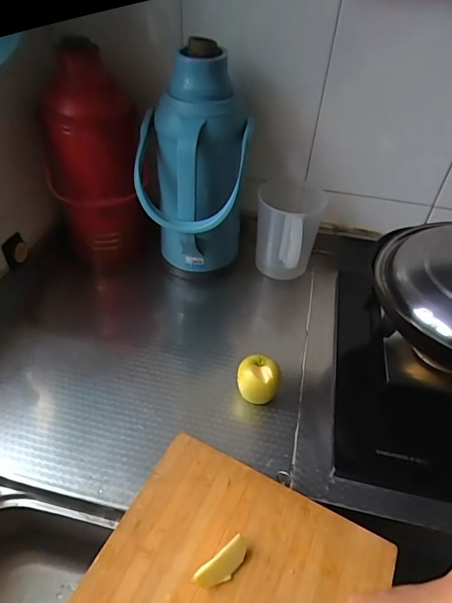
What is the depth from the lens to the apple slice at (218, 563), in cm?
43.8
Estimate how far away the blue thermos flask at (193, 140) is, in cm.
66.9
